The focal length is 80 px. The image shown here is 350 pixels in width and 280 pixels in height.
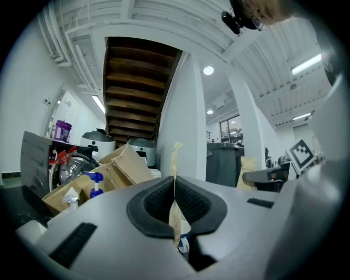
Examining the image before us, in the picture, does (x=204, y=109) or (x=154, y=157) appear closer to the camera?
(x=204, y=109)

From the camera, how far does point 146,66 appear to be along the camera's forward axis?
1094 mm

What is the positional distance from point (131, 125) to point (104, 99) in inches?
33.26

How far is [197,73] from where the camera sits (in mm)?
829

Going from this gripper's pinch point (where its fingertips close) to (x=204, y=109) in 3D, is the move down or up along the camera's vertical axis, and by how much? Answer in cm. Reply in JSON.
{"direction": "up", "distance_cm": 31.7}

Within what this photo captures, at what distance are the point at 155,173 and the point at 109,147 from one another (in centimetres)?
79.5

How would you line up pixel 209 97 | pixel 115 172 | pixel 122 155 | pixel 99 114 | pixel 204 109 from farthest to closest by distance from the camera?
pixel 209 97, pixel 99 114, pixel 204 109, pixel 122 155, pixel 115 172

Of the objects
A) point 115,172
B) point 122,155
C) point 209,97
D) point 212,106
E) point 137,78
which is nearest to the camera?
point 115,172

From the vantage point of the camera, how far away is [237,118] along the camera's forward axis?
5378mm

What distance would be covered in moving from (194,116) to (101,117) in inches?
150.45

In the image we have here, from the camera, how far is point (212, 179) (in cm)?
73.3

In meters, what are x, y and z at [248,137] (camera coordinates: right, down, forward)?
(1.005, -0.011, 0.890)

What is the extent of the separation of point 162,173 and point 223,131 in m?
6.978

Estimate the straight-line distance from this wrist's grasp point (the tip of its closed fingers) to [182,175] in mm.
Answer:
710

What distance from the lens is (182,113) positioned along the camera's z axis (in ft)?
3.241

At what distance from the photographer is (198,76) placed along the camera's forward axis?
81.6 cm

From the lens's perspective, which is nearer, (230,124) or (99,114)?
(99,114)

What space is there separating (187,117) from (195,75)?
0.527 m

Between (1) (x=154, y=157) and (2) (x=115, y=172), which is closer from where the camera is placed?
(2) (x=115, y=172)

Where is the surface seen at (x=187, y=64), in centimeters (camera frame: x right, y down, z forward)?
(21.2, -116.7, 104.3)

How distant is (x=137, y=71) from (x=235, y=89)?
5.670ft

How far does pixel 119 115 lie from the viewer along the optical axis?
1.638 meters

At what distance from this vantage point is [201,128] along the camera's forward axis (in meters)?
0.661

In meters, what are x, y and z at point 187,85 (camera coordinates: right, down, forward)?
(0.176, -0.670, 0.935)

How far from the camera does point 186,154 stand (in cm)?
76.0

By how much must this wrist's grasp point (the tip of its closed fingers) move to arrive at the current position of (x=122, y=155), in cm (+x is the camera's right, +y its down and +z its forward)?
(-17.2, 0.3, 12.5)

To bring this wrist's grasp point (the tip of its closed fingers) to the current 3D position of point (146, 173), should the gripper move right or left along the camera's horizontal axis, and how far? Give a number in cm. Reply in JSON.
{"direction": "left", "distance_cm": 15.3}
